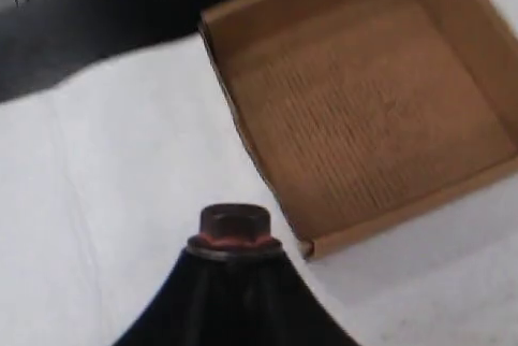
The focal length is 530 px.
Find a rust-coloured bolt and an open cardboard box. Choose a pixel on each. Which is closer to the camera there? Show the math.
Rust-coloured bolt: pixel (234, 224), depth ≈ 10.5 cm
Open cardboard box: pixel (383, 103), depth ≈ 39.9 cm
Depths: 10.5 < 39.9
Closer: rust-coloured bolt
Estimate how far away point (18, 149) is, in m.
0.38
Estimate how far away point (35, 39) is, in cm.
42.6
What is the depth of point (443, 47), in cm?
42.3
